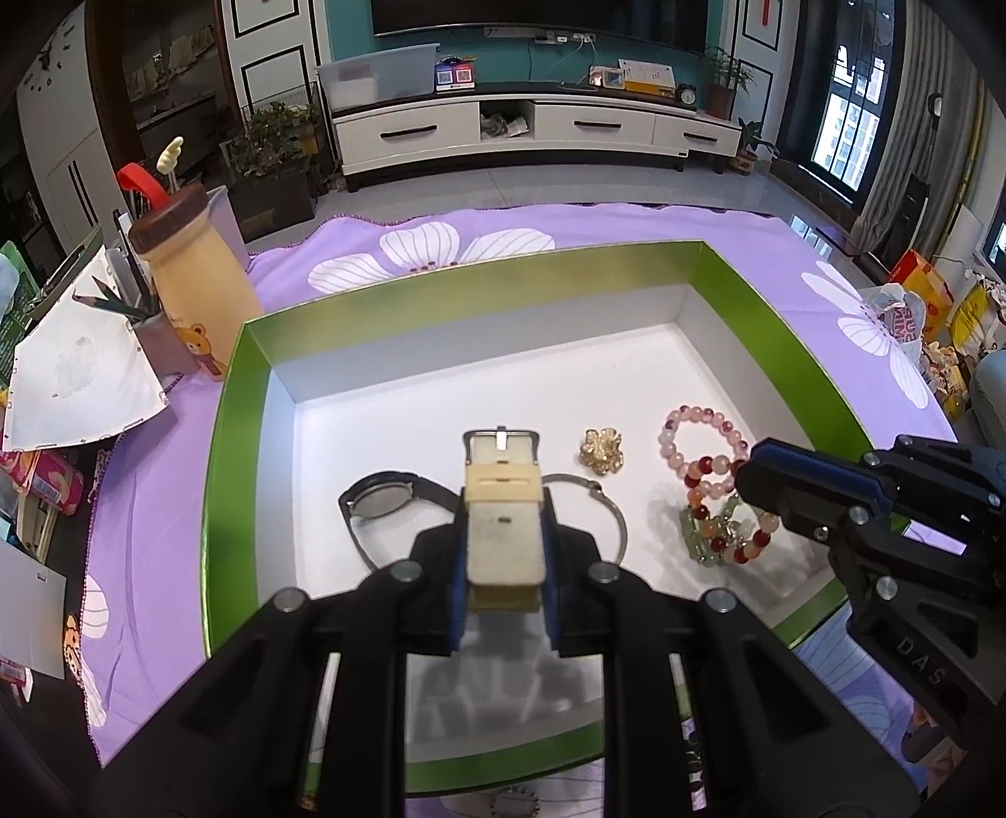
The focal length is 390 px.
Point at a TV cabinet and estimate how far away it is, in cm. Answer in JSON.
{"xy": [535, 133], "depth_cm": 139.5}
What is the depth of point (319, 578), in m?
0.159
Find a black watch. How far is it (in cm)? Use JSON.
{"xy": [384, 504], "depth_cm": 17.1}
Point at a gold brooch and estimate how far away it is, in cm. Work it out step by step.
Pixel: (602, 450)
Opposite edges: (598, 428), (602, 475)
Size in pixels = √((602 - 598)² + (475 - 428)²) = 47 px
True size ≈ 2.4 cm
Depth = focal length · true size / size in pixels = 390 · 2.4 / 47 = 19.9 cm
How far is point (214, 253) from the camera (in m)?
0.190
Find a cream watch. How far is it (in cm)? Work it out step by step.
Pixel: (503, 498)
Opposite edges: (467, 521), (540, 518)
Size in pixels = √((540 - 467)² + (521 - 518)²) = 73 px
True size ≈ 2.0 cm
Depth = focal length · true size / size in pixels = 390 · 2.0 / 73 = 10.7 cm
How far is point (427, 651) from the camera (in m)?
0.066
